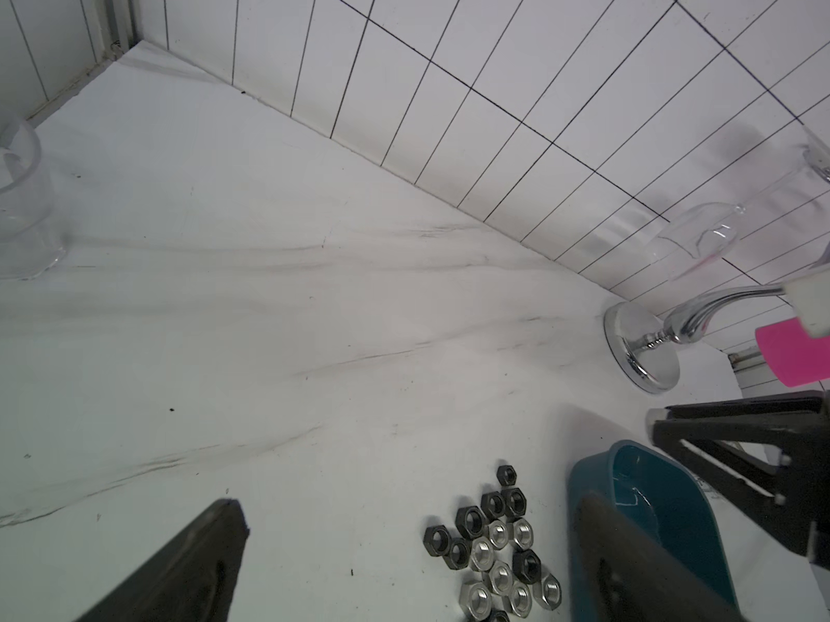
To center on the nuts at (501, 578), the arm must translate right.
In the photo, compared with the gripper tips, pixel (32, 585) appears lower.
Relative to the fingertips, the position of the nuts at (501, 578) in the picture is lower.
